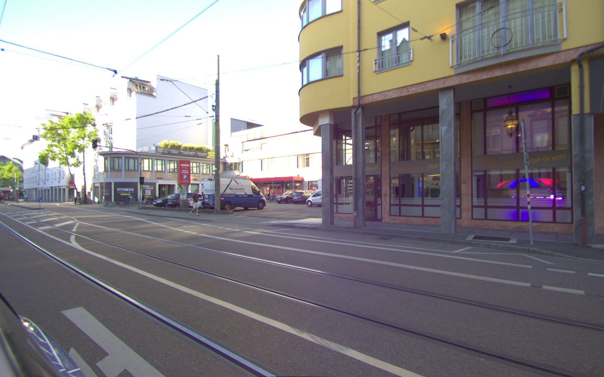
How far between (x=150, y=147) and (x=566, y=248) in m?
48.8

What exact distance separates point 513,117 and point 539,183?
4.68 m

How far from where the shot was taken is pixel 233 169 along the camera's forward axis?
51526mm

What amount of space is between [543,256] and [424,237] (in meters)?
3.88

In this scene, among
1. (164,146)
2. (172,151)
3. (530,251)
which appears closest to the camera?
(530,251)

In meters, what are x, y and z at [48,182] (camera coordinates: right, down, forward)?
(-61.50, -1.12, 77.74)

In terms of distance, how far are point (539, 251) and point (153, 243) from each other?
12.2 metres

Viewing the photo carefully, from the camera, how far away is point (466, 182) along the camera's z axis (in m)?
12.8

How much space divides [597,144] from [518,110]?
384 cm

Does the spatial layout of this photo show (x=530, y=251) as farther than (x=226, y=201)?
No

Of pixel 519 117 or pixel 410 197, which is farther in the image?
pixel 410 197

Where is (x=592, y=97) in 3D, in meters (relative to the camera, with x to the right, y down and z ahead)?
(7.94, -2.35, 8.45)

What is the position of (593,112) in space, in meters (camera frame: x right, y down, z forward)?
(7.93, -1.95, 8.41)

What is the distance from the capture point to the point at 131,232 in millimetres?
15353

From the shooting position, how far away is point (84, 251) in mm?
9389

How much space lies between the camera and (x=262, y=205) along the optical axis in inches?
1042

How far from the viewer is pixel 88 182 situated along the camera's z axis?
5814 centimetres

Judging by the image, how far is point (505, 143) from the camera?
1210 cm

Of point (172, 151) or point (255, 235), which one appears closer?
point (255, 235)

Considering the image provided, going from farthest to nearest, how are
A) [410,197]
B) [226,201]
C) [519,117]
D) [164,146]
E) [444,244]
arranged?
1. [164,146]
2. [226,201]
3. [410,197]
4. [519,117]
5. [444,244]

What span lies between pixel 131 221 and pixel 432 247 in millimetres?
21967

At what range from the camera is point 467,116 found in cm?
1290

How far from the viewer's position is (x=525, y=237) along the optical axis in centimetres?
1143
